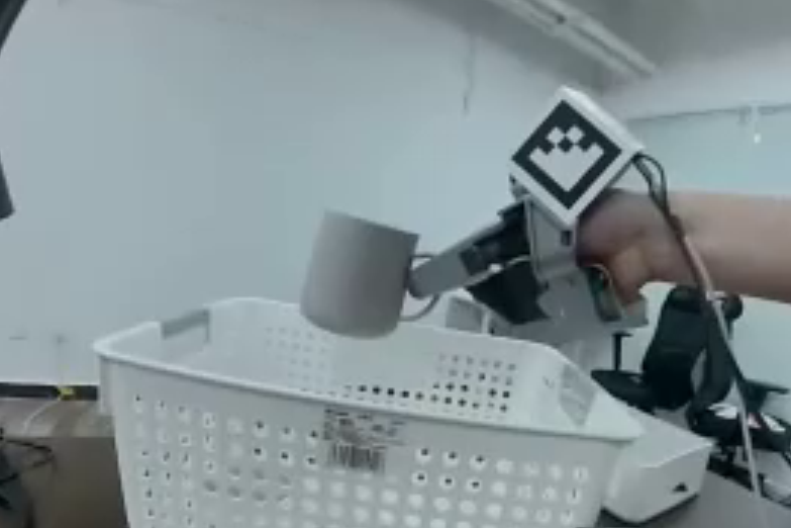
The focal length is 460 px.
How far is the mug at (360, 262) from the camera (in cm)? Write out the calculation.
True span ≈ 8.9 cm
Opposite edges: (344, 336), (370, 220)
Apparent span = √((370 - 344)² + (336 - 220)²) = 119 px
Depth = focal length · true span / apparent span = 460 · 8.9 / 119 = 34.4 cm
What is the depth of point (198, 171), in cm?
222.6
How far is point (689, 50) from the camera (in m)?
2.985
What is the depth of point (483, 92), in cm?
305.3
